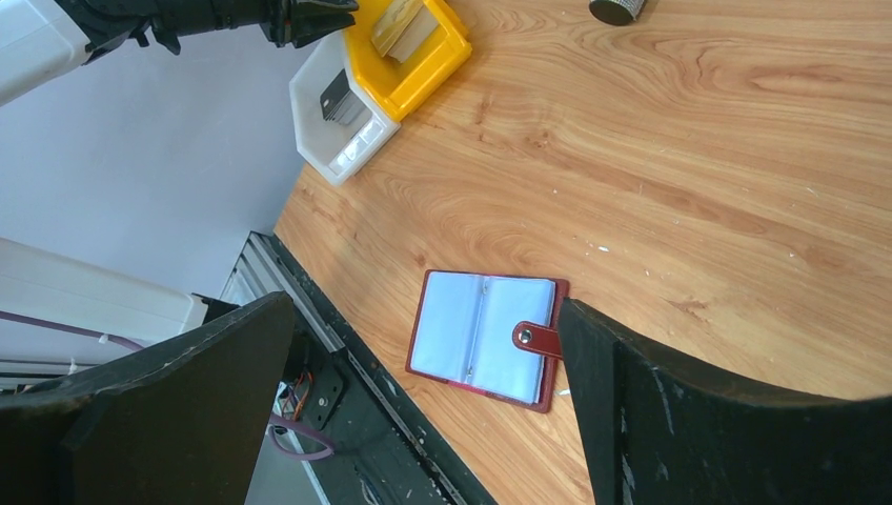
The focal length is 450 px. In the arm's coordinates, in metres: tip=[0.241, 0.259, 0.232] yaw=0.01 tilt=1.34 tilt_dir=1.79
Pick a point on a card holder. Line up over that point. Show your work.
Card holder: at (422, 368)
Going straight down, the gripper lands at: (650, 367)
Error right in the picture ≈ -0.203 m
Error up in the picture ≈ 0.016 m
Picture right, in the arm's axes = (cos(yaw), sin(yaw)) = (cos(0.01), sin(0.01)) = (1.000, 0.010)
Picture up, in the arm's axes = (-sin(yaw), cos(yaw)) = (-0.010, 1.000)
Move = error right × picture right + error up × picture up = -0.203 × (1.000, 0.010) + 0.016 × (-0.010, 1.000) = (-0.203, 0.014) m
New position = tip + move = (0.241, 0.259) + (-0.203, 0.014) = (0.038, 0.273) m
Distance to move = √((-0.203)² + 0.014²) = 0.203 m
Already lined up (within 0.02 m)? 0.203 ≥ 0.02, so no
